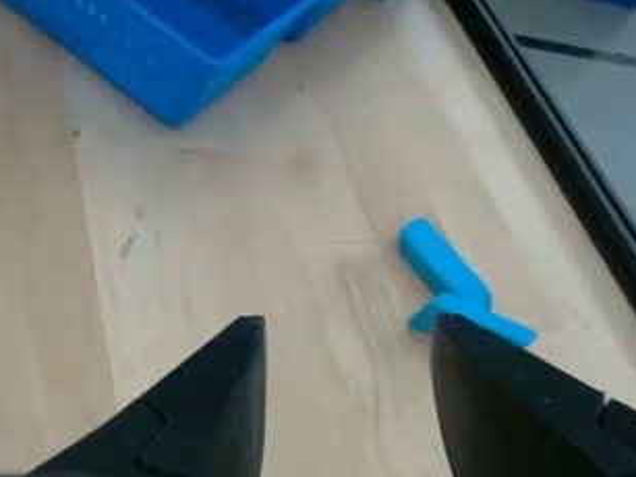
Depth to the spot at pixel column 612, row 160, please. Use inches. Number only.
90.0
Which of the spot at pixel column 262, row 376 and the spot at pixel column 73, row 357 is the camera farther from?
spot at pixel column 73, row 357
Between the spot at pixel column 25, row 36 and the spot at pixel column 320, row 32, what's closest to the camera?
spot at pixel column 25, row 36
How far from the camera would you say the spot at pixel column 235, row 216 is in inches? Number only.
12.1
